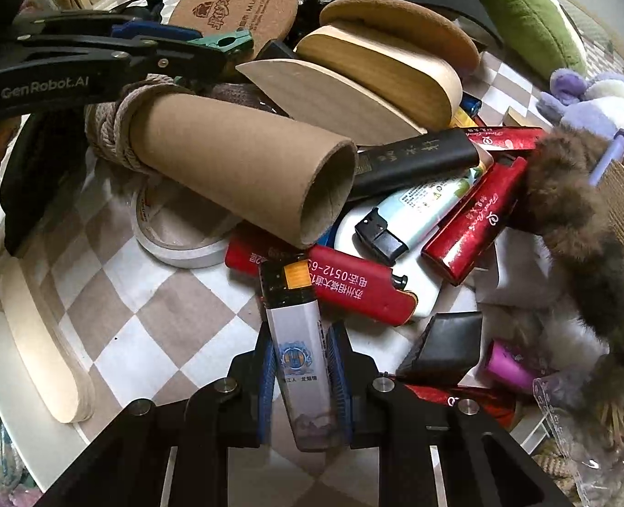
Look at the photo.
For pixel (x=251, y=402) versus pixel (x=286, y=338), the deeper object is pixel (x=286, y=338).
The distance between the camera and pixel (x=97, y=175) comes out to 16 centimetres.
Seen from the camera, pixel (x=296, y=38) lies further off than pixel (x=315, y=386) by about 4 centimetres.
In the comparison between pixel (x=414, y=144) and pixel (x=372, y=439), the closer to the camera is pixel (x=372, y=439).
